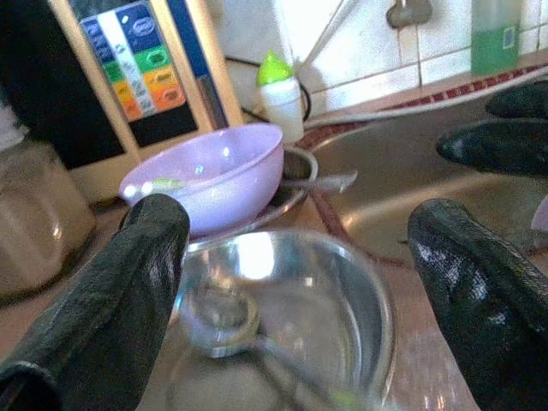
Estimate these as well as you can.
> Could you estimate how far the steel plate near (360, 308) is from the camera?
A) 16.6 centimetres B) 9.9 centimetres
A) 16.6 centimetres
> How much farther off is the spot at pixel (358, 80) than the spot at pixel (60, 47)?
A) 20.3 centimetres B) 9.7 centimetres C) 42.4 centimetres
A) 20.3 centimetres
> Determine whether the spot at pixel (469, 311) is located at a distance greater than 10 centimetres from the camera.
A) Yes B) No
B) No
